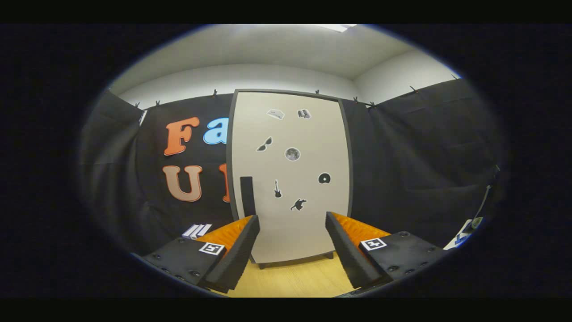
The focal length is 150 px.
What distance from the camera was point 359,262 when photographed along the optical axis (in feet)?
0.212

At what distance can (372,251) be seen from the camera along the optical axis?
6.9 centimetres

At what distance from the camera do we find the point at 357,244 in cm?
8.8

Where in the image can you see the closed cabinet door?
(290,179)

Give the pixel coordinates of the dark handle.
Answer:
[247,195]

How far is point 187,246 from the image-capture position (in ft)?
0.221

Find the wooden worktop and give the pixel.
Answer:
(295,279)

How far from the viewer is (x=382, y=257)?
5.9cm

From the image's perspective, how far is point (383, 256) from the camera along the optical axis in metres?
0.059

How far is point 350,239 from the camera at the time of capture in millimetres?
94
